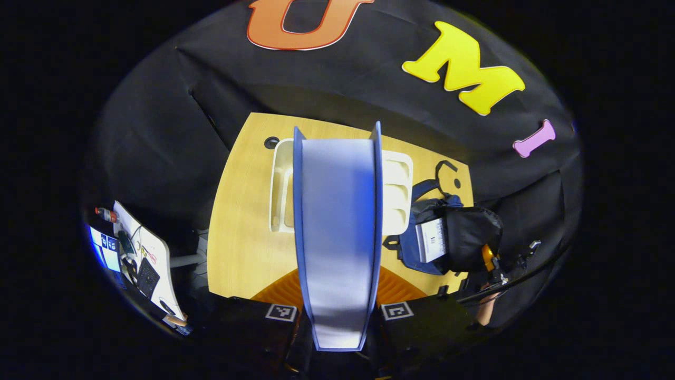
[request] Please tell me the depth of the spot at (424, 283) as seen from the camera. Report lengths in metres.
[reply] 0.496
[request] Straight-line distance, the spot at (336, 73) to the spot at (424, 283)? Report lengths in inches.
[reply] 33.2
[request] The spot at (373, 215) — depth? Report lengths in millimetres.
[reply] 90
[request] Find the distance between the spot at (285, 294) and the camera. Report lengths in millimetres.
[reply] 92
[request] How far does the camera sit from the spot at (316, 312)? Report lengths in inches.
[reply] 3.5
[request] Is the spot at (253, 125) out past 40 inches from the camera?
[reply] No
